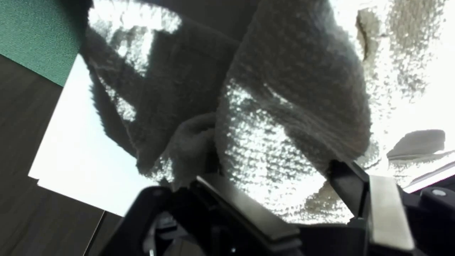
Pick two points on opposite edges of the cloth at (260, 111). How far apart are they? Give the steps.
Actual span ~ 18.7 cm
Edges: (117, 111), (434, 111)
Span in the image = 434 - 117 = 317 px
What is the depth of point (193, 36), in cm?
12.8
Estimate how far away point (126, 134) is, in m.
0.18
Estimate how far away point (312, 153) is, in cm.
12.8
